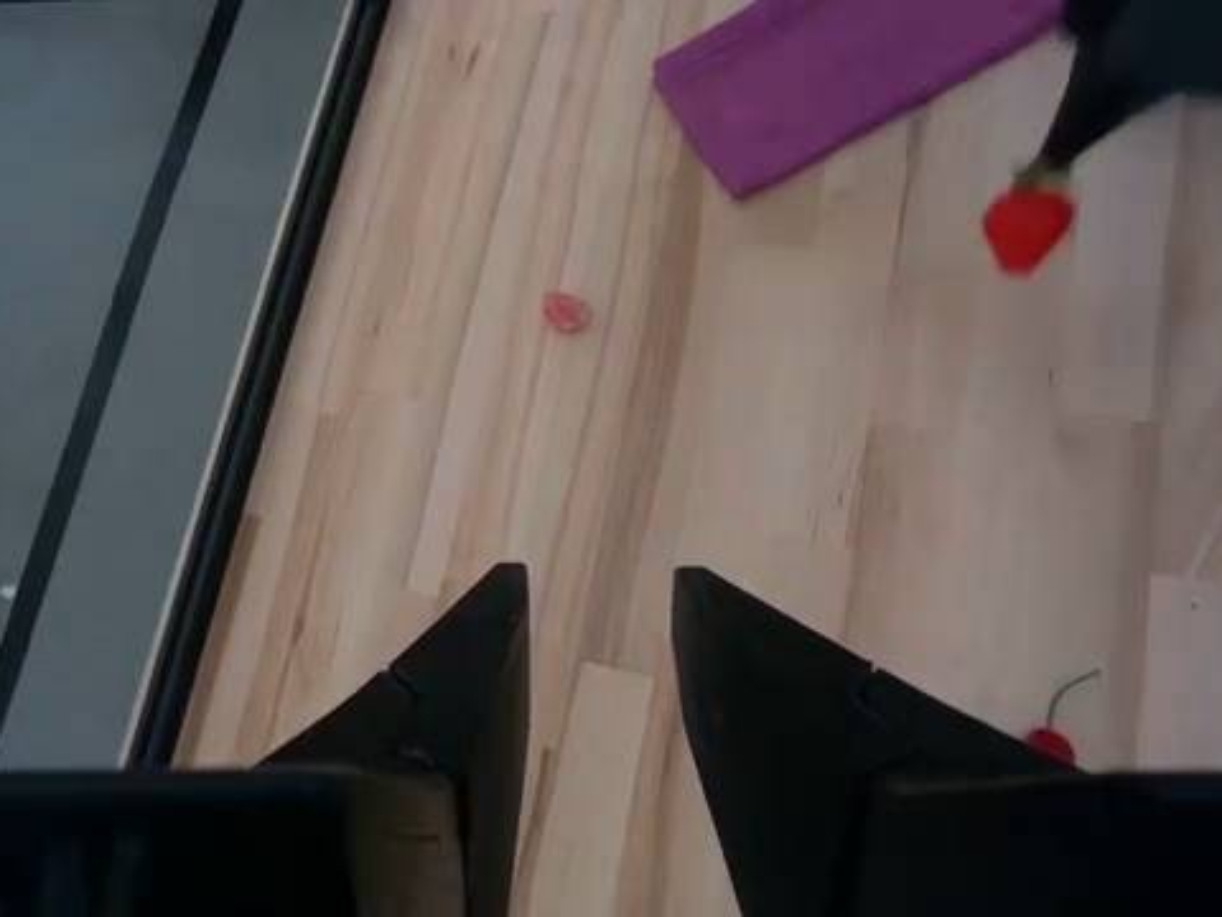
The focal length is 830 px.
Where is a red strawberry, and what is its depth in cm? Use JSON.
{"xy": [1024, 220], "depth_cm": 38.7}
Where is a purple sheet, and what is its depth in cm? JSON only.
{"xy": [805, 72], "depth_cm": 52.0}
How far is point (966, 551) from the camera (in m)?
0.434
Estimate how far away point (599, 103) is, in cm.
56.5
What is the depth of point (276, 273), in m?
0.584
